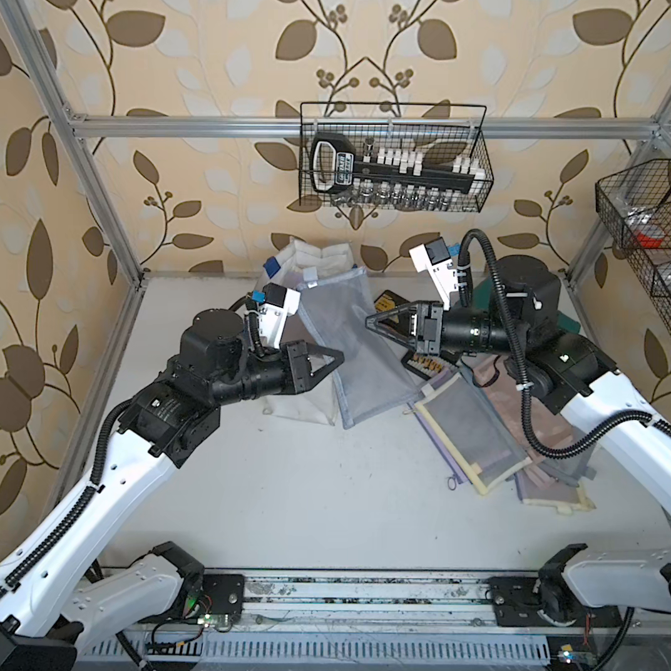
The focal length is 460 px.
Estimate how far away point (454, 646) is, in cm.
71.9
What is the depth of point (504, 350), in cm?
55.7
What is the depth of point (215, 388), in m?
0.51
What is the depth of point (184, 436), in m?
0.48
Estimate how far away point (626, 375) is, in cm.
49.1
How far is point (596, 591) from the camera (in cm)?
60.0
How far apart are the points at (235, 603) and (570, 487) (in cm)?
62.6
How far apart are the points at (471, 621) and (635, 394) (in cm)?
49.4
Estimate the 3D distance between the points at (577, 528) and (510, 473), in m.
0.14
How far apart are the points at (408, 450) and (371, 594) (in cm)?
26.7
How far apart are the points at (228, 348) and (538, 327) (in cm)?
34.5
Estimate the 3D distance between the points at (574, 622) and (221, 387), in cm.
68.2
